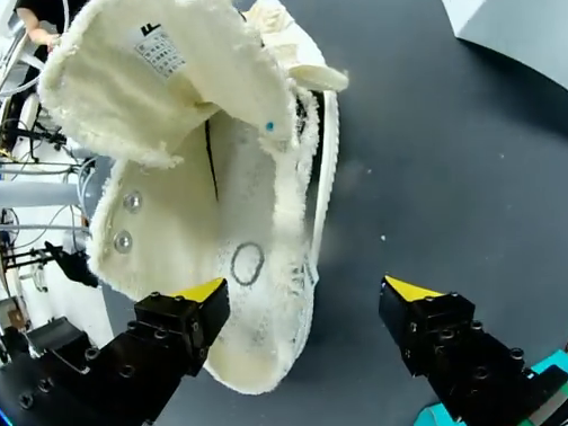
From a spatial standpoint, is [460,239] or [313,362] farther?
[313,362]

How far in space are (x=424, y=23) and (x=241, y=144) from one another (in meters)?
0.199

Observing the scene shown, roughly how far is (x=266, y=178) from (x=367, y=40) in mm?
141

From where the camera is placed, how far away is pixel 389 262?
0.517 feet

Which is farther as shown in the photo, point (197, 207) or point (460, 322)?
point (197, 207)

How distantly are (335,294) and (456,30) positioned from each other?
0.853 feet

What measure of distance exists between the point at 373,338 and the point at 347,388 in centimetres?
6.3

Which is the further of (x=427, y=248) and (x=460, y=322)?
(x=427, y=248)

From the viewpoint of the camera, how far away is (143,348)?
0.183 ft

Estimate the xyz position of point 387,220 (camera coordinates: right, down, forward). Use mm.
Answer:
(72, 6, 156)

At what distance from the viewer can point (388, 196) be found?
0.154 m

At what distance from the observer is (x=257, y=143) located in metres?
0.154

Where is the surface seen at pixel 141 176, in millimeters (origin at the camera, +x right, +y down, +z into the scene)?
(-68, -16, 98)

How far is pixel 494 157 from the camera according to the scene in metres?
0.136

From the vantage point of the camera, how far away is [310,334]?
0.559ft

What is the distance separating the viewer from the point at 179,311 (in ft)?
0.244

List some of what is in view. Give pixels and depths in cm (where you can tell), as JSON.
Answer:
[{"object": "tongue", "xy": [159, 65]}, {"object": "shoe", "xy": [216, 189], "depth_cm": 16.2}]

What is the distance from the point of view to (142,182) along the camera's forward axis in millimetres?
99
